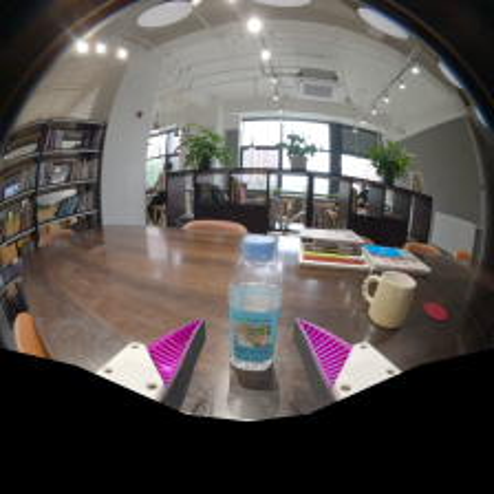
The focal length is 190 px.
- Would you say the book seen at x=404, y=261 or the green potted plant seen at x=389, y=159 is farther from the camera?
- the green potted plant
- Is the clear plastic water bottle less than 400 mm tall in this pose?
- yep
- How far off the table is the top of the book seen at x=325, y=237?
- around 85 mm
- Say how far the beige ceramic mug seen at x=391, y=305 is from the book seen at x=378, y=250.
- around 492 mm
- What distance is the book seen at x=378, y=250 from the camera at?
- around 655 mm
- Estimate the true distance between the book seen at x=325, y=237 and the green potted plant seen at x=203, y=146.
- around 1636 mm
